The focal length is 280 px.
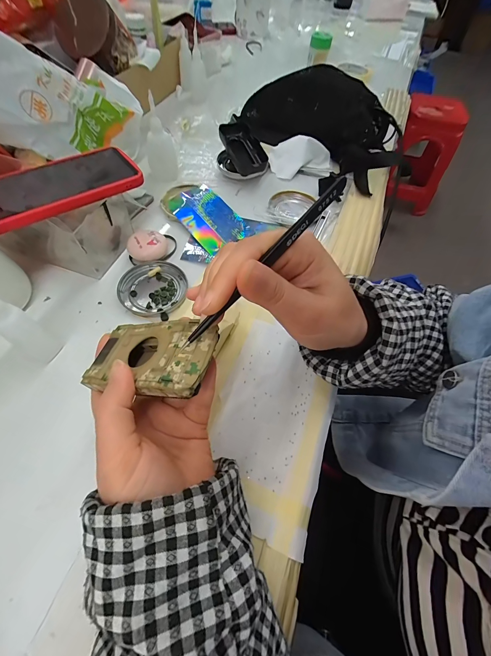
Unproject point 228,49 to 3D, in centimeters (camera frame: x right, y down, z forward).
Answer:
(-4.5, -73.1, 72.9)

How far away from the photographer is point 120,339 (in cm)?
20.2

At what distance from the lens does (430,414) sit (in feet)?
0.791

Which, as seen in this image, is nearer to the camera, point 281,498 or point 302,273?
point 302,273

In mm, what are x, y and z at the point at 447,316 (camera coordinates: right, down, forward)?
(217, -12, 298)

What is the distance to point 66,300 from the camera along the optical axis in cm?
32.4

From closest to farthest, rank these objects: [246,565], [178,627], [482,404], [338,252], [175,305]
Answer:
[178,627]
[246,565]
[482,404]
[175,305]
[338,252]

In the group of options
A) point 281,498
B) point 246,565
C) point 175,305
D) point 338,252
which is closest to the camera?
point 246,565

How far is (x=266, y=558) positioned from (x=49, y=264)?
389 millimetres

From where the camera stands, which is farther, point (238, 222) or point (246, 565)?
point (238, 222)

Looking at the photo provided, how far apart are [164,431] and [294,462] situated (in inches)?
4.84

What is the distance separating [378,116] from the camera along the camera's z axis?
0.487m

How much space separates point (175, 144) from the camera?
0.508 metres

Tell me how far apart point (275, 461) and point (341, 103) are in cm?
55.9

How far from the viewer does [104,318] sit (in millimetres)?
313

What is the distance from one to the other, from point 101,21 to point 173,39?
19.0 centimetres

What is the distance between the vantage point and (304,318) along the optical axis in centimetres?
16.3

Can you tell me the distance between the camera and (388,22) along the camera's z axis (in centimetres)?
102.1

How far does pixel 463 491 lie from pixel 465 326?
168mm

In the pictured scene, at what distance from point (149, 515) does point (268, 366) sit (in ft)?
0.596

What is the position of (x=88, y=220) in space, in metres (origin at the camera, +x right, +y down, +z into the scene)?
(-0.169, -0.116, 0.300)

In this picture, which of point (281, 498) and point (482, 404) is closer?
point (482, 404)

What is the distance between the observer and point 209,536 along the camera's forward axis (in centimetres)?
13.5
